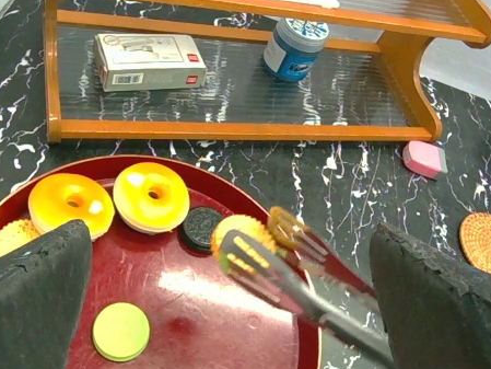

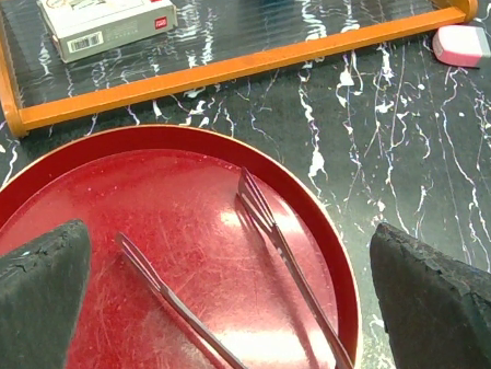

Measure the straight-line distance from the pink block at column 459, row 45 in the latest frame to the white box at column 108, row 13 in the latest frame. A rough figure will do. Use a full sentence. Measured point to point, the pink block at column 459, row 45 in the latest frame and the white box at column 108, row 13 in the latest frame are 358 millimeters apart.
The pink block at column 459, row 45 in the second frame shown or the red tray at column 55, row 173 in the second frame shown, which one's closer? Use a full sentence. Comparing how far the red tray at column 55, row 173 in the second frame shown and the pink block at column 459, row 45 in the second frame shown are from the camera, the nearer is the red tray.
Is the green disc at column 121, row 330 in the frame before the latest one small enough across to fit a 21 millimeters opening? No
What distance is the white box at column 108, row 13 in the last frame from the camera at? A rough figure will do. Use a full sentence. The z-distance from the camera to the white box at column 108, row 13 in the last frame is 431 millimeters.
